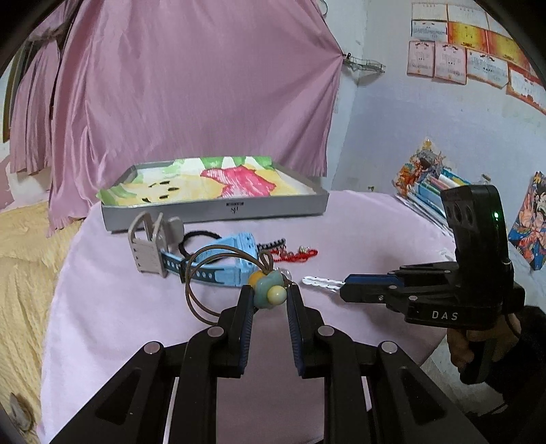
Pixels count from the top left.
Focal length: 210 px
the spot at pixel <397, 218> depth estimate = 0.44 metres.
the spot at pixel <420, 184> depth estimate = 0.56 metres.
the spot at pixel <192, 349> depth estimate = 0.07 metres.
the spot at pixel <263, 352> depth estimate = 0.15 metres.
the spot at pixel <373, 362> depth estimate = 0.06 metres.
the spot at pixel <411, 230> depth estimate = 0.40 metres.
